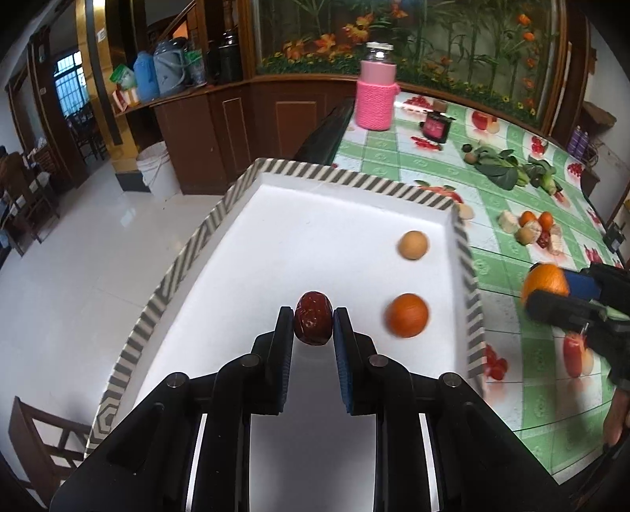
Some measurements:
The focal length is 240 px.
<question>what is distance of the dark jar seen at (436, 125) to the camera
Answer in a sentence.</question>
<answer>Judging by eye, the dark jar seen at (436, 125) is 39.9 cm from the camera.</answer>
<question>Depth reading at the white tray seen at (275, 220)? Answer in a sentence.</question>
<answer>The camera's distance to the white tray seen at (275, 220) comes out to 23.9 cm.</answer>
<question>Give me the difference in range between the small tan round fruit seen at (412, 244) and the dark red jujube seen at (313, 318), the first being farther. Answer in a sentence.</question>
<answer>The small tan round fruit seen at (412, 244) is more remote from the camera than the dark red jujube seen at (313, 318) by 9.0 cm.</answer>
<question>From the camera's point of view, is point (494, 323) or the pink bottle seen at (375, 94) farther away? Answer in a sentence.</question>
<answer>Between point (494, 323) and the pink bottle seen at (375, 94), the one that lies farther from the camera is the pink bottle seen at (375, 94).</answer>
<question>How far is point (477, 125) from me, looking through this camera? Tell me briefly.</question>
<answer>Looking through the camera, point (477, 125) is about 46.7 cm away.</answer>
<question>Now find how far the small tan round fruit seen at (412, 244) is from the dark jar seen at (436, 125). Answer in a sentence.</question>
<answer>distance from the dark jar seen at (436, 125) to the small tan round fruit seen at (412, 244) is roughly 36.0 cm</answer>
